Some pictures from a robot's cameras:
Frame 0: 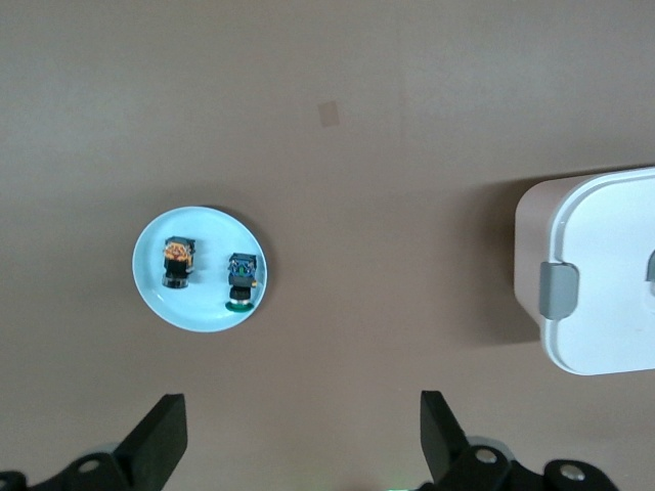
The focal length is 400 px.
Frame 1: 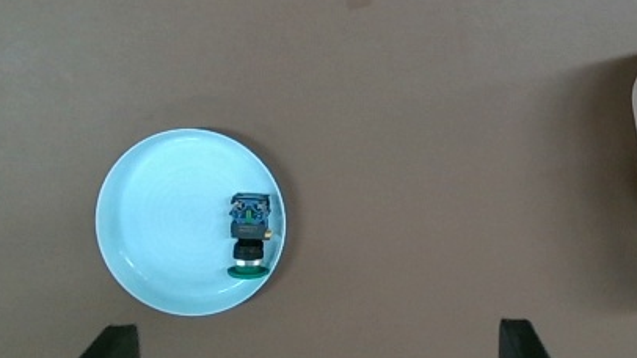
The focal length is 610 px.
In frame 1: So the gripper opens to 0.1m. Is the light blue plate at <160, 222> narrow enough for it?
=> No
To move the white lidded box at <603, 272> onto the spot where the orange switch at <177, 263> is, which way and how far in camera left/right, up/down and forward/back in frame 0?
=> Left by 0.49m, up by 0.01m, forward by 0.11m
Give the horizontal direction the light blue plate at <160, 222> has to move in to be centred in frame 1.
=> Right
